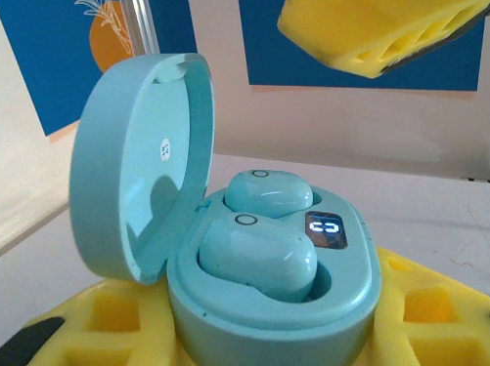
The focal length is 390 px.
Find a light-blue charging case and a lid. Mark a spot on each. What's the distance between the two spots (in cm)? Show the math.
Light-blue charging case: pixel (279, 312), depth: about 5.5 cm
Lid: pixel (142, 161), depth: about 7.3 cm
Difference in the image plane: about 3.3 cm
Depth difference = 7.3 - 5.5 = 1.8 cm
Total distance = sqrt(difference in the image plane^2 + depth difference^2) = sqrt(3.3^2 + 1.8^2) = 3.8 cm
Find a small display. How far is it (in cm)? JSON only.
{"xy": [325, 229], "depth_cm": 7.9}
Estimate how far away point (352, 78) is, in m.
0.700
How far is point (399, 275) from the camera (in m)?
0.070
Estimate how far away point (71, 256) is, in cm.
55.2
